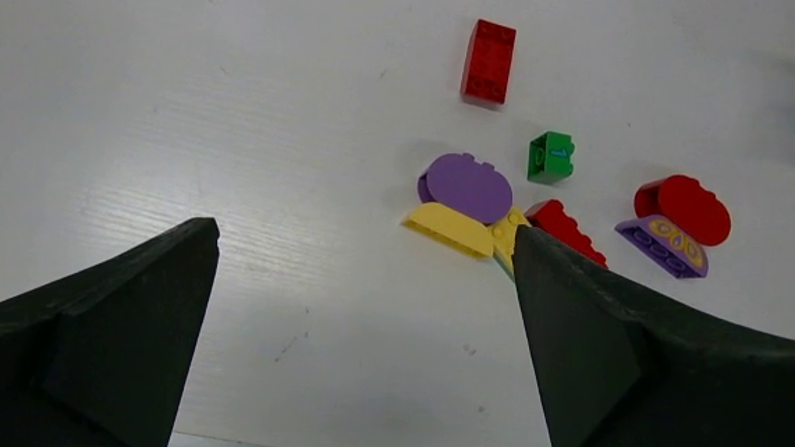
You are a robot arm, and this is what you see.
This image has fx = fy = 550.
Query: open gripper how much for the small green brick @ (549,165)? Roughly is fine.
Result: 31 mm
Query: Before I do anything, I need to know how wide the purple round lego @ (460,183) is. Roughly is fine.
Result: 37 mm
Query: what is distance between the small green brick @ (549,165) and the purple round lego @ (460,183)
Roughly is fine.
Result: 69 mm
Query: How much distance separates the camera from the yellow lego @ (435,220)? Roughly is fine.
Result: 372 mm
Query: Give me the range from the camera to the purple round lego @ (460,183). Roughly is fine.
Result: 379 mm
